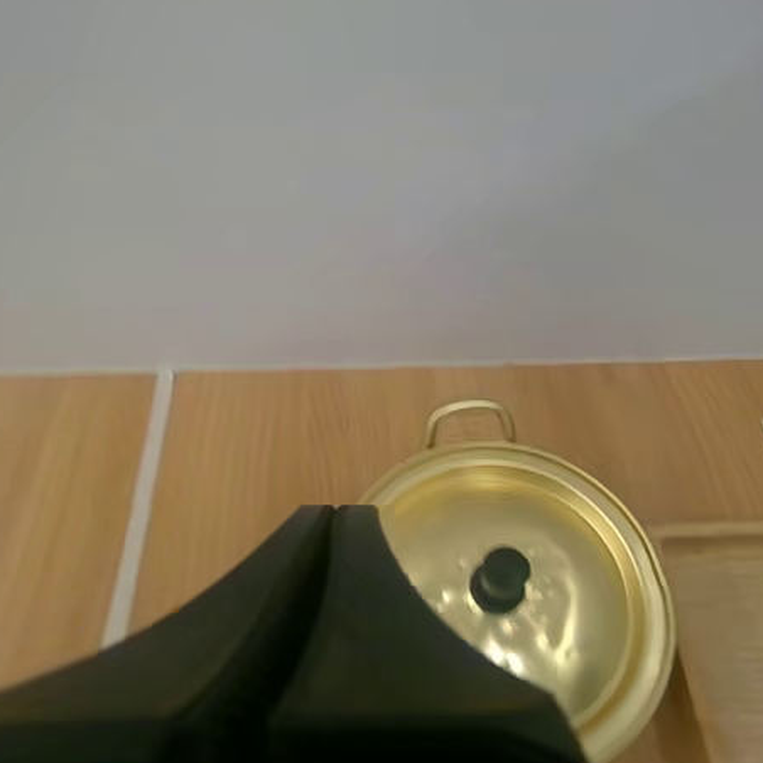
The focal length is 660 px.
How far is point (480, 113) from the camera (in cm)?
34.4
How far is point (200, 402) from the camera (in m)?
0.48
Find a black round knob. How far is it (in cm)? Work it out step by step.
Pixel: (498, 581)
Edges: (491, 612), (508, 547)
Span in the image = sqrt((508 - 491)^2 + (612 - 547)^2) = 67 px
Real span: about 3.3 cm
Distance = focal length * real span / span in the image = 660 * 3.3 / 67 = 32.5 cm
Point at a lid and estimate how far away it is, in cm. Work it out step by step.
Pixel: (517, 546)
Edges: (422, 454), (663, 690)
Span in the image = sqrt((663 - 422)^2 + (690 - 454)^2) = 337 px
Real span: about 16.6 cm
Distance = focal length * real span / span in the image = 660 * 16.6 / 337 = 32.5 cm
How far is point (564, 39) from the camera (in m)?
0.32
